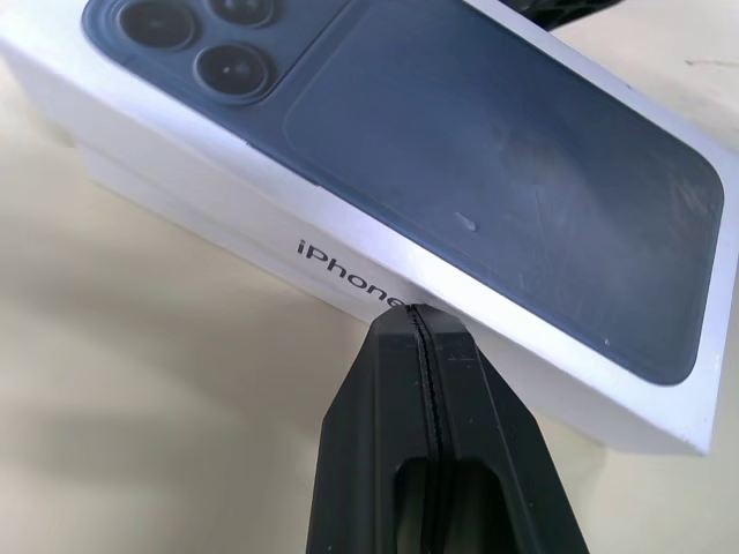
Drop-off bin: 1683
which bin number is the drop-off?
bin 1683
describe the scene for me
A white iPhone box with a dark blue phone pictured on top lies at an angle on a pale surface. The black gripper jaws come up from the bottom and reach the side of the box, partly covering the end of the printed text. Another dark object is just visible at the top edge.
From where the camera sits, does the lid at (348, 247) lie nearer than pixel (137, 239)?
yes
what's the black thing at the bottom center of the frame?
the gripper's jaws
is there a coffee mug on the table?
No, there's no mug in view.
